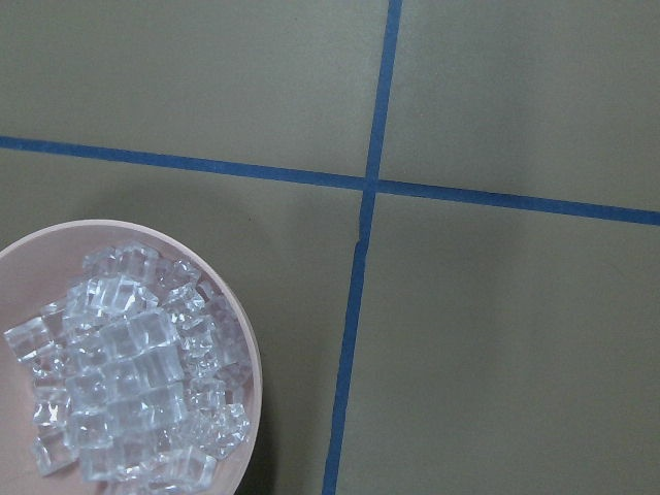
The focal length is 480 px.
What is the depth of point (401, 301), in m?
0.36
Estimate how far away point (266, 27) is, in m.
0.38
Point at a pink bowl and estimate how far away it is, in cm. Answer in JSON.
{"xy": [37, 265], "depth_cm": 30.8}
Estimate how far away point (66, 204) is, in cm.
38.8
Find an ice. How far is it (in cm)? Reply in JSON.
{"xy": [54, 456], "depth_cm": 32.5}
